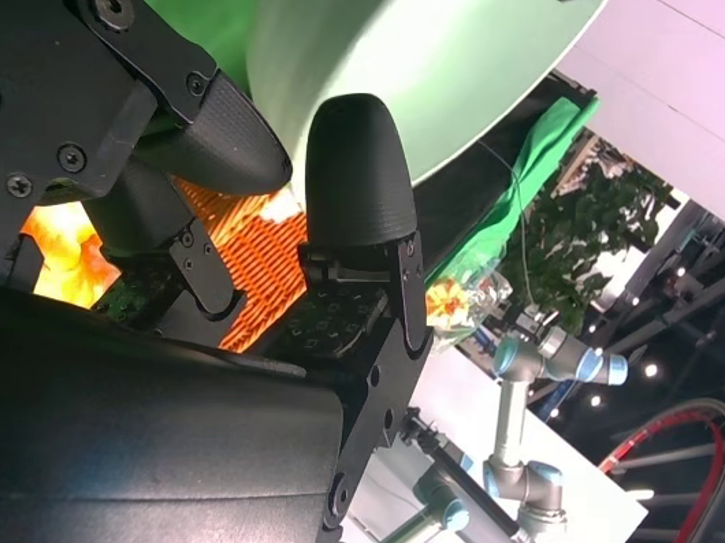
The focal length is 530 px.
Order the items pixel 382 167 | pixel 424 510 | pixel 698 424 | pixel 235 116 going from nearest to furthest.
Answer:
pixel 235 116, pixel 382 167, pixel 424 510, pixel 698 424

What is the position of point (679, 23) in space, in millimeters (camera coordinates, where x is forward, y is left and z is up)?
(2032, -1219, 955)

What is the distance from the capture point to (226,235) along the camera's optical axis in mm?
322

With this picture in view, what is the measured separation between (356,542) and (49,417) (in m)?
1.758

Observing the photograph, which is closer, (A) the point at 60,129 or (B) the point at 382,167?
(A) the point at 60,129

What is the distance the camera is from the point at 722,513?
361.4cm

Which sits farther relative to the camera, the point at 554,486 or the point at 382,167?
the point at 554,486

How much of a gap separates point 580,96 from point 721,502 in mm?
3695

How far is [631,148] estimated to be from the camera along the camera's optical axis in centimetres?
254.3

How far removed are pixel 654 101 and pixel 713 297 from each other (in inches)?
137.90

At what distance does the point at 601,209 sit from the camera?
4.122m

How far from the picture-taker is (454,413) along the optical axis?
1836mm

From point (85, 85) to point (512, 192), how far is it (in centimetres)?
111.0

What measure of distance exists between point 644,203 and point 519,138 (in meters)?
3.580

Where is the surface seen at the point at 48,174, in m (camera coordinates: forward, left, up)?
(0.066, 0.040, 0.012)

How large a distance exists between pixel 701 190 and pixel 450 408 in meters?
1.621

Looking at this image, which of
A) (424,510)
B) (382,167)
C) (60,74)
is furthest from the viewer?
(424,510)

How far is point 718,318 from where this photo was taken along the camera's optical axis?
4.942 metres

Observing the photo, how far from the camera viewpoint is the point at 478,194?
3.515ft

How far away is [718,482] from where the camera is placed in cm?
379.6

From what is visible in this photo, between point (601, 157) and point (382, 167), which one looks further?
point (601, 157)

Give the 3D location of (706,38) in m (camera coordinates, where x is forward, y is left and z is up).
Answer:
(2.000, -1.302, 0.882)

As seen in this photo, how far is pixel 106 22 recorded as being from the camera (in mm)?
70
